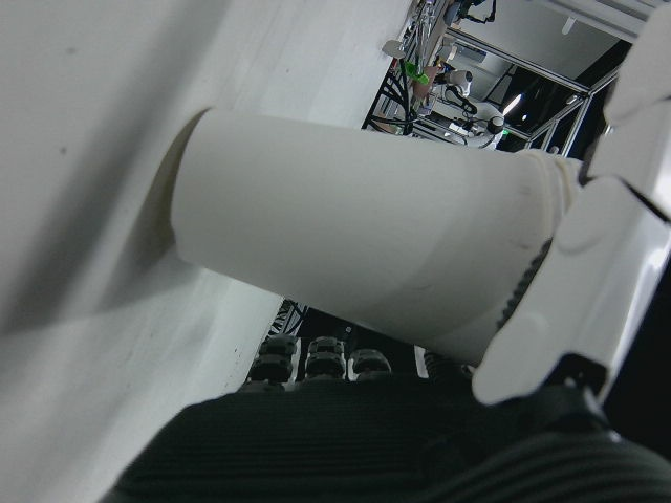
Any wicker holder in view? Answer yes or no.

no

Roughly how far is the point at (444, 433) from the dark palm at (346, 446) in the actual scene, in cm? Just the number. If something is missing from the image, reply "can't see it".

1.7

